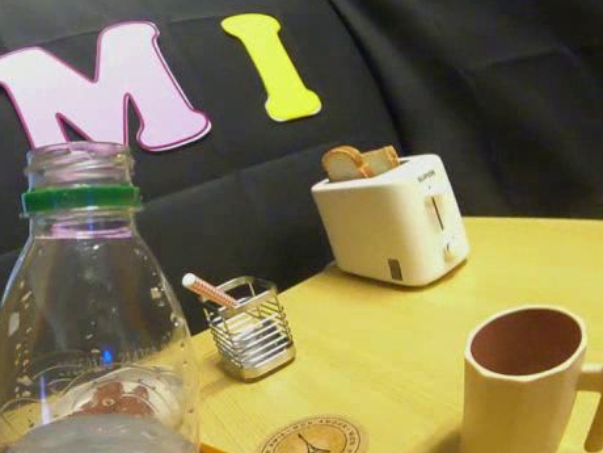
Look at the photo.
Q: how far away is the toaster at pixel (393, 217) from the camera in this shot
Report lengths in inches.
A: about 21.2 in
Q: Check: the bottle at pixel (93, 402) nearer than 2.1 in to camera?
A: no
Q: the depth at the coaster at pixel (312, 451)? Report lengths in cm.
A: about 29.8 cm
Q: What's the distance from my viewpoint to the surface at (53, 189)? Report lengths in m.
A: about 0.088 m
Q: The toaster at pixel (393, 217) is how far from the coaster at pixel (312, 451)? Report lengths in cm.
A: about 33.3 cm
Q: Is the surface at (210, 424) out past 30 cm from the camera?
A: yes
